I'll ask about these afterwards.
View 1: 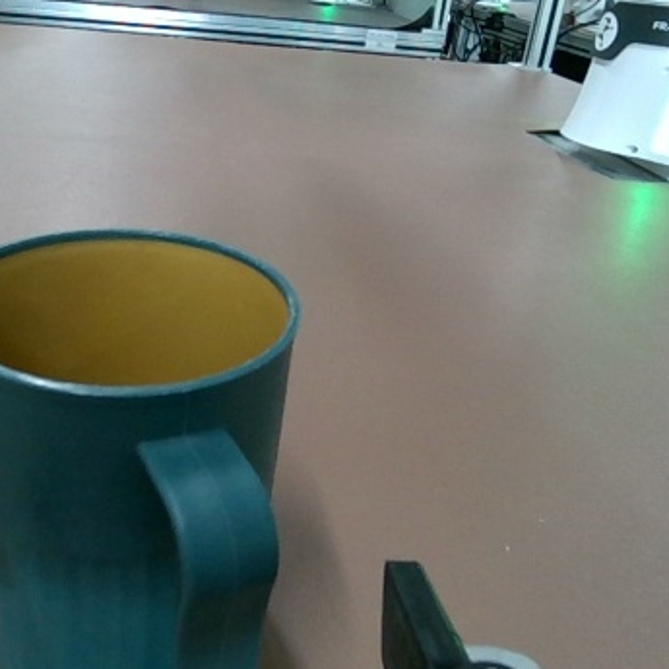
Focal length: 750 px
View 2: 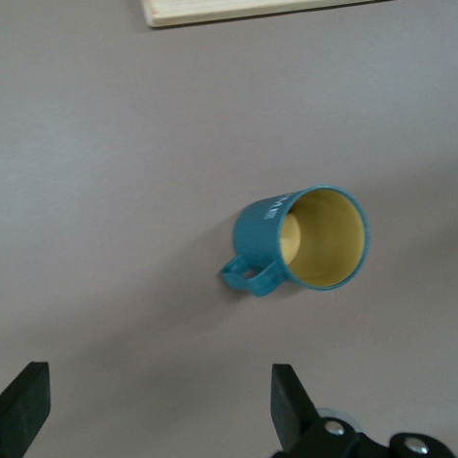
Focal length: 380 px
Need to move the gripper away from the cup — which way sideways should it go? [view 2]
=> left
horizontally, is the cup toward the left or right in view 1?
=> left
